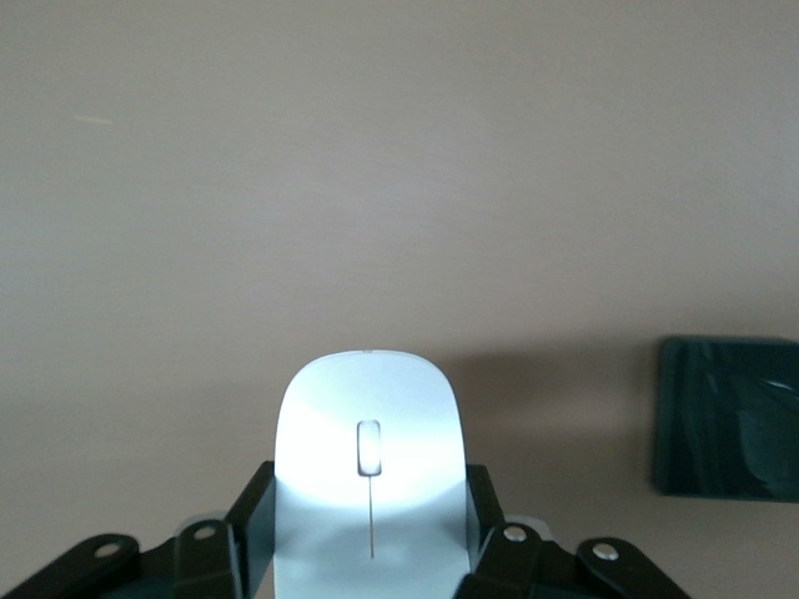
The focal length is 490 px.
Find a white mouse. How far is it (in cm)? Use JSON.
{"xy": [370, 462], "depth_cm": 13.7}
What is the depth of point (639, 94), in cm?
25.0
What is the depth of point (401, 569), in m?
0.133
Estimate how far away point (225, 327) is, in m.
0.277
